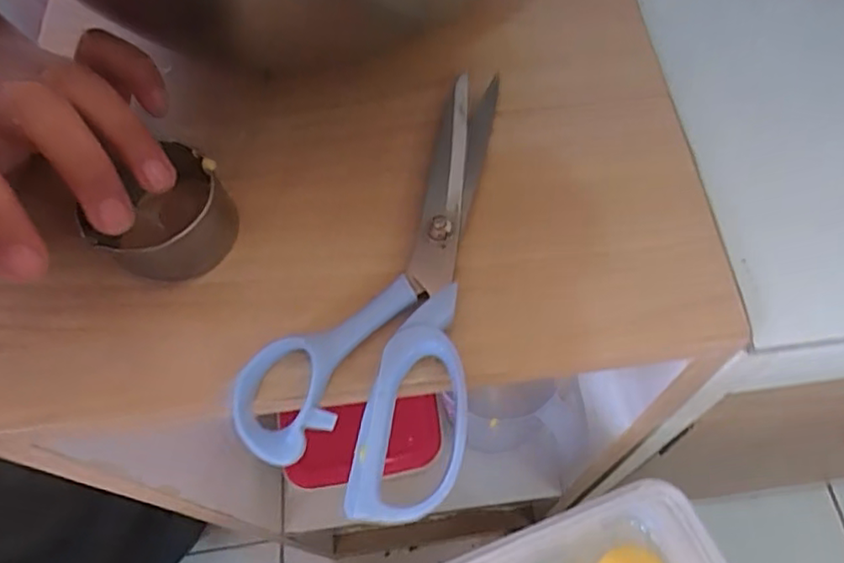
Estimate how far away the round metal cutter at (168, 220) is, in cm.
25.2
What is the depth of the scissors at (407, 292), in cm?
25.0
